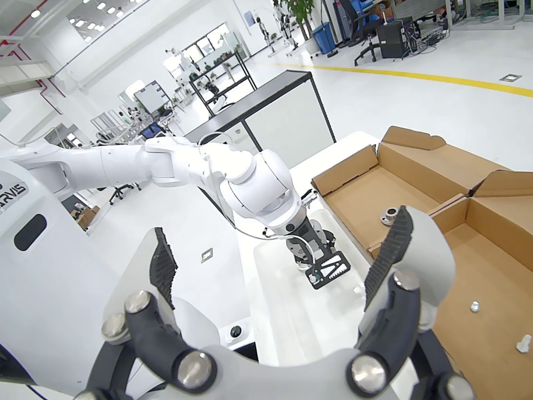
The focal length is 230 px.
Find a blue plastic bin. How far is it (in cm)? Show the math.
Pixel: (322, 34)
Opposite edges: (319, 26), (331, 50)
Apparent size = √((331 − 319)² + (50 − 26)²) = 27 px
True size ≈ 48.8 cm
Depth = focal length × true size / apparent size = 230 × 48.8 / 27 = 415.7 cm
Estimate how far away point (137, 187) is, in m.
4.389
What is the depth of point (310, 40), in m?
4.657
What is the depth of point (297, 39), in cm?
516.9
